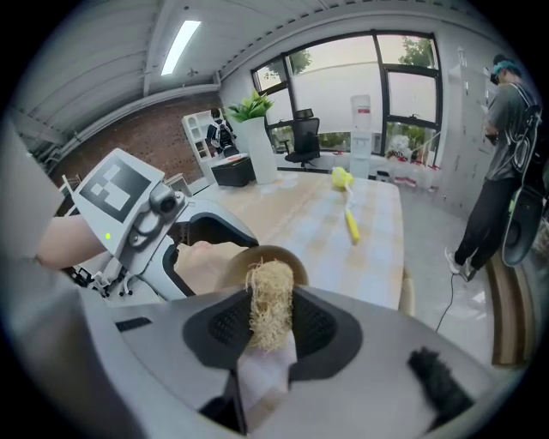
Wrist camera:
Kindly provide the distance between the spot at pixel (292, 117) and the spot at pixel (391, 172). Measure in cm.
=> Approximately 226.6 centimeters.
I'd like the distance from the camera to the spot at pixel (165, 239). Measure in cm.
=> Its depth is about 10.9 centimeters.
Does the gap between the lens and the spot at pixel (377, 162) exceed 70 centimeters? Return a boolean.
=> true
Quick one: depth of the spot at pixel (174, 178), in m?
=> 2.272 meters, roughly.
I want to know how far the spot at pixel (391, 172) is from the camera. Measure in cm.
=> I'd estimate 154.2 centimeters.
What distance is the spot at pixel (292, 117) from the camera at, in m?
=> Looks like 2.390 meters.
